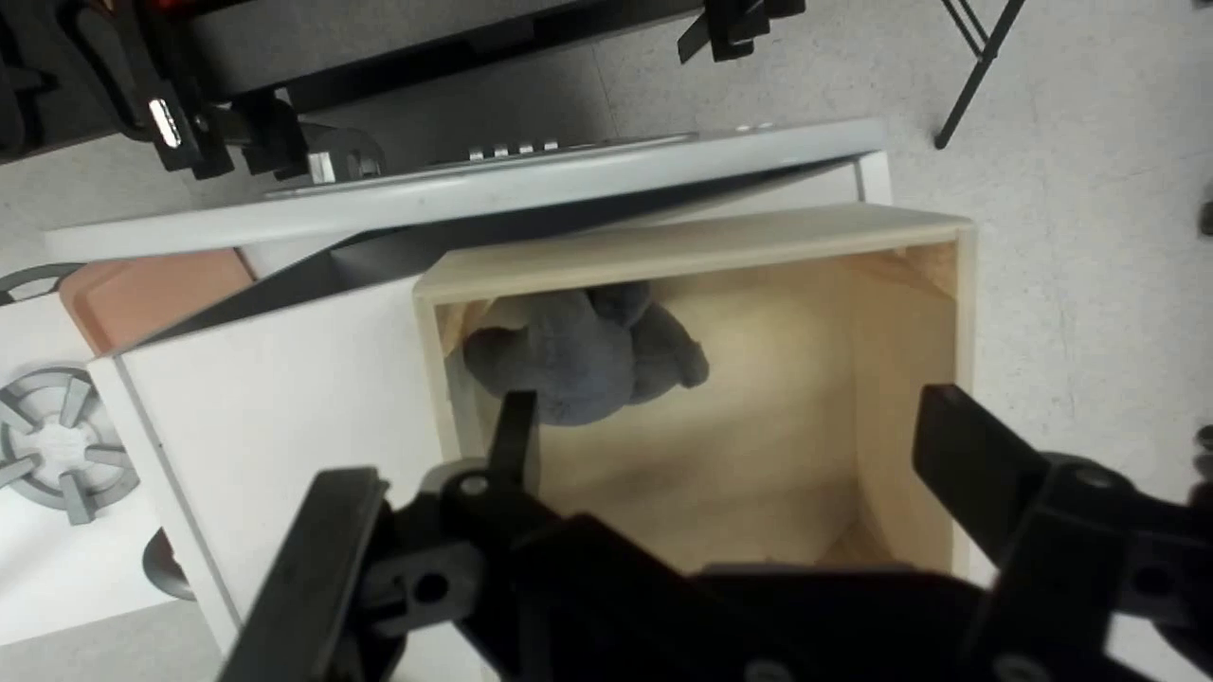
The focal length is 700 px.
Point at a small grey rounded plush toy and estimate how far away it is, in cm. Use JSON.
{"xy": [604, 351], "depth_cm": 17.5}
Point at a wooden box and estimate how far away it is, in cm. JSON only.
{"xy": [751, 470], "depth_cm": 23.7}
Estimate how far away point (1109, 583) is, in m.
0.085
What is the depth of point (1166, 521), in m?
0.112
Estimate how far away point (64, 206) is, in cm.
100.5
